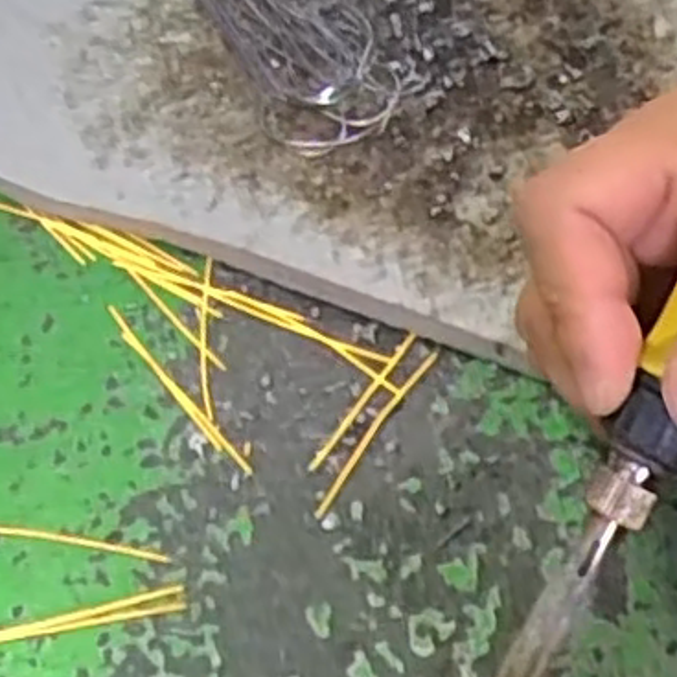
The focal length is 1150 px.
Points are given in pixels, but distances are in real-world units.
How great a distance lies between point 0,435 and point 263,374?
6.3 centimetres

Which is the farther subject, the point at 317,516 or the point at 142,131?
the point at 142,131

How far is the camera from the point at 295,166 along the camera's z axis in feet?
1.026

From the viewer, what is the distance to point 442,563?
0.846ft

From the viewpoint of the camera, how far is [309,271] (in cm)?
29.3

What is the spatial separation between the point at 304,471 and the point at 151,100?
0.127 m

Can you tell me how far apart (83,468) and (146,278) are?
0.057m

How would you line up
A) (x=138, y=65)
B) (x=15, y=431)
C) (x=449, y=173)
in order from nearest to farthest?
1. (x=15, y=431)
2. (x=449, y=173)
3. (x=138, y=65)

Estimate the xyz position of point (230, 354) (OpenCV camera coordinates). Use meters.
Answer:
(-0.027, 0.004, 0.292)

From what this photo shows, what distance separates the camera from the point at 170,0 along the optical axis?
0.358 m

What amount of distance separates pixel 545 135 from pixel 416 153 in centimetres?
3.7

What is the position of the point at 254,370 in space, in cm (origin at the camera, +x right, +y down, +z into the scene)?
(-2.1, 0.8, 28.9)

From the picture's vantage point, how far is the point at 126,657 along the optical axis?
0.809 feet

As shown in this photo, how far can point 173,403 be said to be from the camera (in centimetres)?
28.3

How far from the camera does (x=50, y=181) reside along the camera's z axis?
1.027 feet

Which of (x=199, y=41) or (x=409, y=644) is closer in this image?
(x=409, y=644)

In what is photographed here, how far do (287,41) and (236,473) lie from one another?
13.9 centimetres

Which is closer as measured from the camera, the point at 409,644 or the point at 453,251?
the point at 409,644

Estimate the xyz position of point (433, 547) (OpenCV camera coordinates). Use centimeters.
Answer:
(2.1, 4.6, 26.0)

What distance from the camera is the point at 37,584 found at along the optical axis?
258mm

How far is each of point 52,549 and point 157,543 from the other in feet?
0.075

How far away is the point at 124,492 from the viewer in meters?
0.270

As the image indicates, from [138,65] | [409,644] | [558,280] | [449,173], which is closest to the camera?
[558,280]
